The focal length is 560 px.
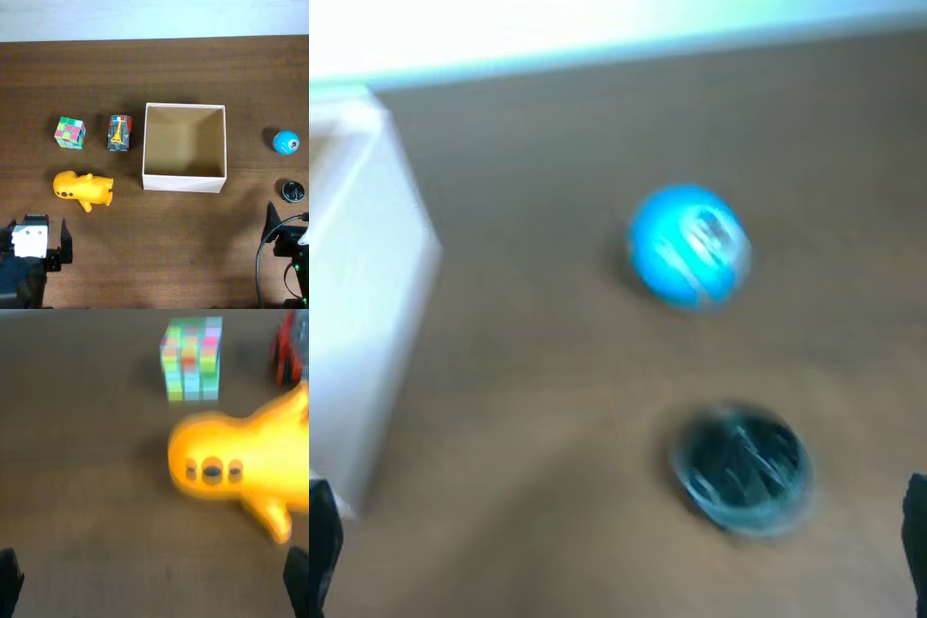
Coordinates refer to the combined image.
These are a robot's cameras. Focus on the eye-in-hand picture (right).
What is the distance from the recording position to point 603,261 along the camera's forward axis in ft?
1.14

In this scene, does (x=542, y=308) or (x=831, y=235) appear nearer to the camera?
(x=542, y=308)

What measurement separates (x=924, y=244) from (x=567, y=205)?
0.751 ft

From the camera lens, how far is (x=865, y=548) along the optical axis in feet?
0.72

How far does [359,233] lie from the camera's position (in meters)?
0.27

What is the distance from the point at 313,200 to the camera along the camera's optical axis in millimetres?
232

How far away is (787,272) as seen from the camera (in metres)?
0.33

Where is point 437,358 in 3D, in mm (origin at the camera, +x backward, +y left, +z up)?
(-301, 99, -27)

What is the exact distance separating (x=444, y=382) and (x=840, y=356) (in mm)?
204

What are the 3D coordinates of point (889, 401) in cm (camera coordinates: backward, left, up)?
(-26.4, -12.8, -4.3)

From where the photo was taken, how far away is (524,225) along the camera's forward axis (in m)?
0.38

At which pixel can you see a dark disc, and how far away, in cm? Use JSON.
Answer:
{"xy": [745, 464], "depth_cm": 22.0}

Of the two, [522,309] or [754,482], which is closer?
[754,482]

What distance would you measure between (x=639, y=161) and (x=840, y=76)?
0.22m

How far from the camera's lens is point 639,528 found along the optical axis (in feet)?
0.75

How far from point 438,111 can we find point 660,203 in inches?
12.17

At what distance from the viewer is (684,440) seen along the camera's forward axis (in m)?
0.23

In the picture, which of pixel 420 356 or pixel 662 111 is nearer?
pixel 420 356
